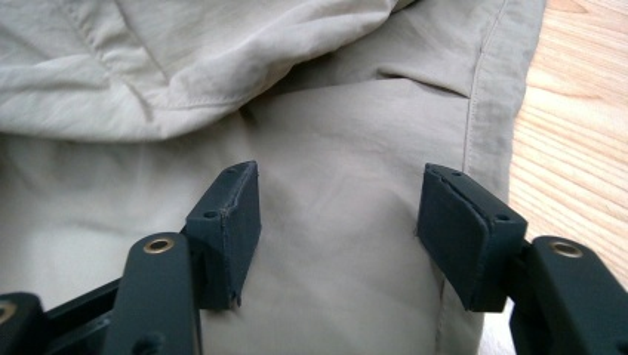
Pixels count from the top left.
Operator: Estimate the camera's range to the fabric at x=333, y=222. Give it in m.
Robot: approximately 0.097 meters
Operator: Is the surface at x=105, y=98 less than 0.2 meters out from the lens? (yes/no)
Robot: yes
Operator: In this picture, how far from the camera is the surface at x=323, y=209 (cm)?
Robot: approximately 9.9 centimeters
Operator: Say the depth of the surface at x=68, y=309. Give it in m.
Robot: approximately 0.060 meters
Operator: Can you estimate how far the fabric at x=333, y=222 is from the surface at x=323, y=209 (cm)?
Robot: approximately 0.5 centimeters
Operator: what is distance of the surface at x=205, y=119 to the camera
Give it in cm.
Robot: approximately 11.0 centimeters
